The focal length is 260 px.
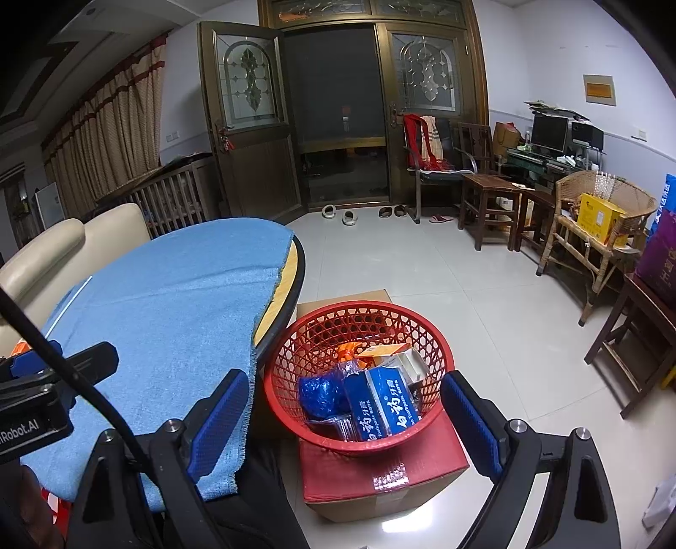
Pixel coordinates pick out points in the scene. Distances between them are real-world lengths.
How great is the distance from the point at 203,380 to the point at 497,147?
113.10 inches

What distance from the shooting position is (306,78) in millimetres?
1876

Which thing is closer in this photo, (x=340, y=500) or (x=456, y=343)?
(x=340, y=500)

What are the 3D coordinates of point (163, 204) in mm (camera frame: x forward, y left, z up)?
(1839, 1615, 846)

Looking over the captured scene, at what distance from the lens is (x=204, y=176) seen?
1.814 m

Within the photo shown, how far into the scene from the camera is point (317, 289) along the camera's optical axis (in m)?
1.489

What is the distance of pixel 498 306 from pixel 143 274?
1493 millimetres

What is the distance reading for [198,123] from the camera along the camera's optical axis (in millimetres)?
1933

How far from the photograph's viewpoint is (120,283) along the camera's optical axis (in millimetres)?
509

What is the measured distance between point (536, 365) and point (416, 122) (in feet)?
7.308

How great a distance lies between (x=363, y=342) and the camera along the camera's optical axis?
44.5 cm

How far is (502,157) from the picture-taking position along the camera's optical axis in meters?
1.943

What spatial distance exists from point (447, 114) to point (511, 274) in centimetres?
181.0

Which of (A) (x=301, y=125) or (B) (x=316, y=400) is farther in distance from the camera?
(A) (x=301, y=125)

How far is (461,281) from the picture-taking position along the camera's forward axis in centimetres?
141.0

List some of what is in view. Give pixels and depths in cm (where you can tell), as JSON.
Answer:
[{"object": "red-topped cardboard box", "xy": [380, 473], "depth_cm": 31.2}, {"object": "yellow box", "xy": [600, 216]}, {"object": "blue wrapper", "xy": [319, 395], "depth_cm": 36.1}, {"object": "red basket", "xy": [440, 359], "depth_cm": 32.8}, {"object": "purple box", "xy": [659, 258]}, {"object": "blue toothpaste box", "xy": [382, 401], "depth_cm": 28.7}]

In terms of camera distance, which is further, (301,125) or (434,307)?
(301,125)

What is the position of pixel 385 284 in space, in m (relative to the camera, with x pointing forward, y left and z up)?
(1.453, -0.247, 0.074)
